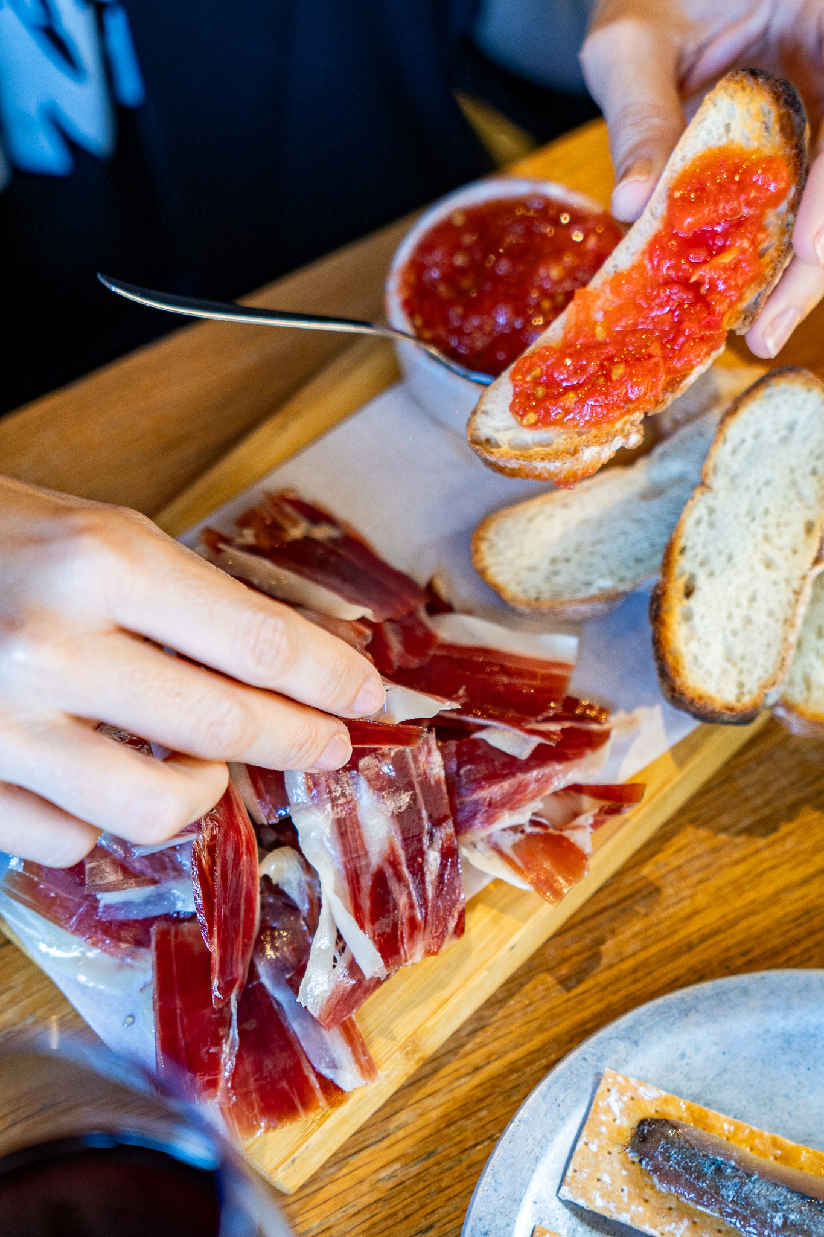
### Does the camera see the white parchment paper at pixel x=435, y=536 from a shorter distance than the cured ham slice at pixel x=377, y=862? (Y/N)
N.

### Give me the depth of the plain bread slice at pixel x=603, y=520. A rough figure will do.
~397 mm.

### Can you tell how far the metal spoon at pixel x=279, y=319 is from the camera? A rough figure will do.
~373 mm.

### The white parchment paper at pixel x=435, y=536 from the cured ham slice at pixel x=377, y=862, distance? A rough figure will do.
~121 mm.

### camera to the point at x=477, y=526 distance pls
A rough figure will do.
~404 mm.

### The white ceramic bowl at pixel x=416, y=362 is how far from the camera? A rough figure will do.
~396 mm.

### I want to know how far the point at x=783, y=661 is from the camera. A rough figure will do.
~363 mm.

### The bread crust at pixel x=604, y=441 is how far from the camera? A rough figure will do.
~347 mm.

